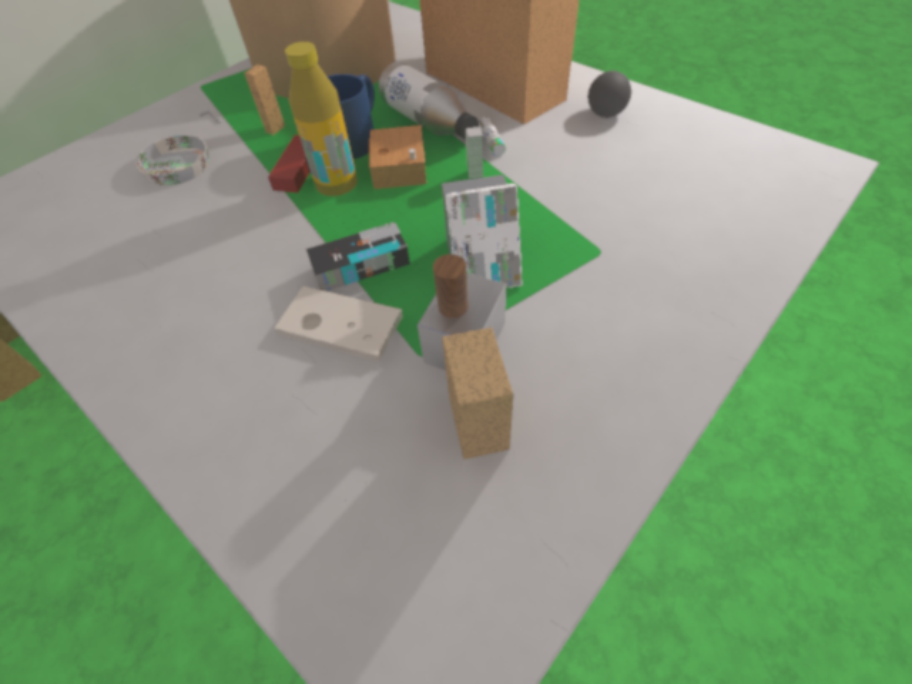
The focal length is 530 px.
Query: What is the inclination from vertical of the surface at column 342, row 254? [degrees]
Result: 90
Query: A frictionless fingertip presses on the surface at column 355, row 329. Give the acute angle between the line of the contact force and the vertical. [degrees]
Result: 4
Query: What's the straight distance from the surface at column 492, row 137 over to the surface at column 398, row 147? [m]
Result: 0.12
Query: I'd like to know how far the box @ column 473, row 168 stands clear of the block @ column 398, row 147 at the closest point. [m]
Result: 0.05
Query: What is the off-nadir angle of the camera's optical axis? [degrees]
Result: 37
